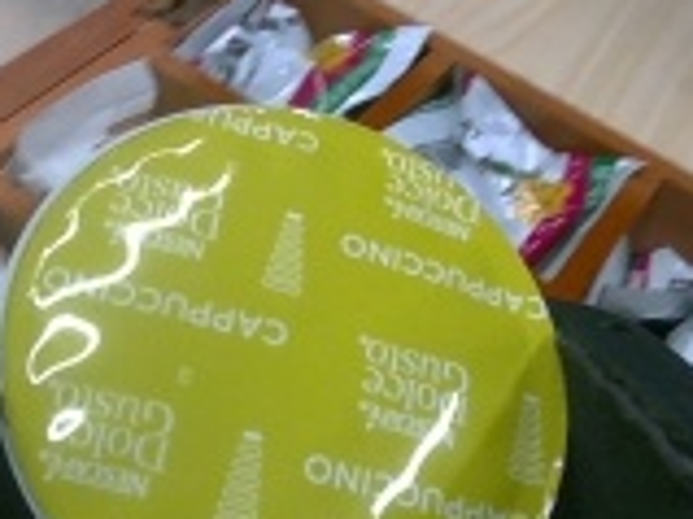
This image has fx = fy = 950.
Measured in 3D, the distance from the coffee capsule at (x=281, y=377) to the surface at (x=346, y=28) is 216 mm.
From the look of it, the surface at (x=451, y=416) is 92 mm from the camera.
Seen from the camera, the coffee capsule at (x=281, y=377) lies at a depth of 88 mm.
The 3D distance between the surface at (x=246, y=333) and the surface at (x=185, y=32) comes to 192 mm.
